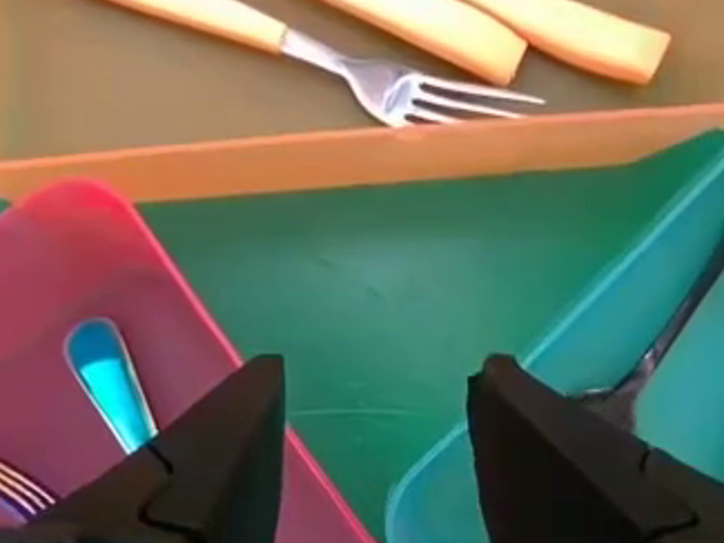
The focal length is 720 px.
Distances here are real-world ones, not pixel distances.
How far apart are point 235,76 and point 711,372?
0.636 ft

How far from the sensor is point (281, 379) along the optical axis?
9.7cm

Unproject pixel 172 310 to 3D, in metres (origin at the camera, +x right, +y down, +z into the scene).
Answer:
(-0.066, 0.014, 0.247)

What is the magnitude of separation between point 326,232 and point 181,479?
19.1cm

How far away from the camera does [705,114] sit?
0.623ft

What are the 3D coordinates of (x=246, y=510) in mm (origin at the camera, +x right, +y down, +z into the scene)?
(-12, 25, 75)

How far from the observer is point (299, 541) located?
234 mm

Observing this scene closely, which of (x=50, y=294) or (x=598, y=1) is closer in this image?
(x=50, y=294)

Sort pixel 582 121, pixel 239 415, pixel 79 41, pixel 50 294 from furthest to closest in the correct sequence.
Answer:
pixel 79 41 > pixel 50 294 > pixel 582 121 > pixel 239 415

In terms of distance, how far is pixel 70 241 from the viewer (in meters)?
0.216

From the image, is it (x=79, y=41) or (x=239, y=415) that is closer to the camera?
(x=239, y=415)

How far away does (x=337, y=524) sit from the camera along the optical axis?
0.234 meters

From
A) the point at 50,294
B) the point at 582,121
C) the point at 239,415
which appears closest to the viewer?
the point at 239,415

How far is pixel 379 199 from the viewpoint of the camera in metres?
0.257

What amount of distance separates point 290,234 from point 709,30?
15.2cm

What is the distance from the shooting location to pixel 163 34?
26.7cm

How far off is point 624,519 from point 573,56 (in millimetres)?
217

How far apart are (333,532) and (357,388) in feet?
0.154

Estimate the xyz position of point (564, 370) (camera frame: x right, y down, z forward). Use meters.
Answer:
(0.067, 0.033, 0.245)

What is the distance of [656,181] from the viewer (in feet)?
0.850

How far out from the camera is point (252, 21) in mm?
257

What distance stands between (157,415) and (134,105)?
0.371 feet
